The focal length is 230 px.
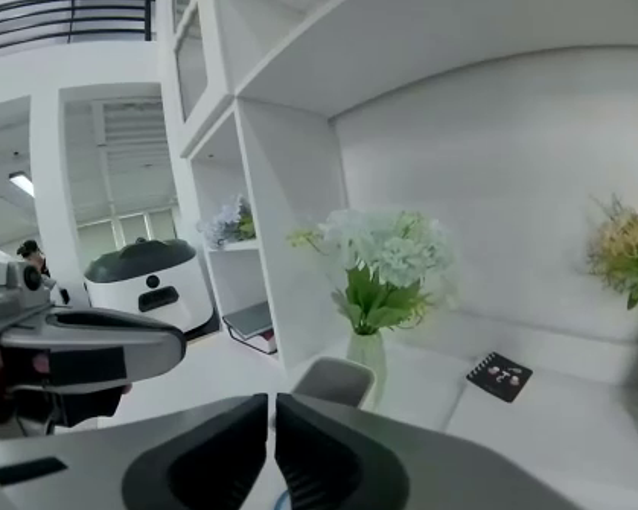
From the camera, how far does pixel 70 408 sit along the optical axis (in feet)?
0.269

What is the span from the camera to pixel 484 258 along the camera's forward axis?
0.367 m

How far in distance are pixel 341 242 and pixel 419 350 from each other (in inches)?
13.89

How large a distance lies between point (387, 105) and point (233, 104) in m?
0.286

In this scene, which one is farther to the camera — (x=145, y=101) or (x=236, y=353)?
(x=145, y=101)

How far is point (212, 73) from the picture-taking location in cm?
33.3

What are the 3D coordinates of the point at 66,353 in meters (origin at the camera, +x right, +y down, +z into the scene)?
(-0.118, 0.045, 0.062)

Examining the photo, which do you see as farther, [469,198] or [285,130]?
[285,130]

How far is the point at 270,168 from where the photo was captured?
38.1cm

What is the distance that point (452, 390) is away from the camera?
1.026 ft

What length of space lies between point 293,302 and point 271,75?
375mm

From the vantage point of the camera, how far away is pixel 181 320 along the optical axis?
83.3 cm

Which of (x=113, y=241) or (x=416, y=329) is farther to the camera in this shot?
(x=113, y=241)

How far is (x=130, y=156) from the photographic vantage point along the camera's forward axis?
2.473 meters

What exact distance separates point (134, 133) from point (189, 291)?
2.495m

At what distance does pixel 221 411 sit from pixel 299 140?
1.500ft

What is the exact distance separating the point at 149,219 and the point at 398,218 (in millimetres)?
5798

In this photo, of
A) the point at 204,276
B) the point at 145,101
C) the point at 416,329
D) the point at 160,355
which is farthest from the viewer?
the point at 145,101

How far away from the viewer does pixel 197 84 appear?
1.298 ft

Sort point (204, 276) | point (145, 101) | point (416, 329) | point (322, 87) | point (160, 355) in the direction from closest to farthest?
1. point (160, 355)
2. point (322, 87)
3. point (416, 329)
4. point (204, 276)
5. point (145, 101)

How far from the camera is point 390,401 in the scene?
31.4 cm

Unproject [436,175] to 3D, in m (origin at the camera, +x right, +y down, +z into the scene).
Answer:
(0.210, -0.141, 0.398)

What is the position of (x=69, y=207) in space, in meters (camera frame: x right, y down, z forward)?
(-1.588, -0.375, 0.970)
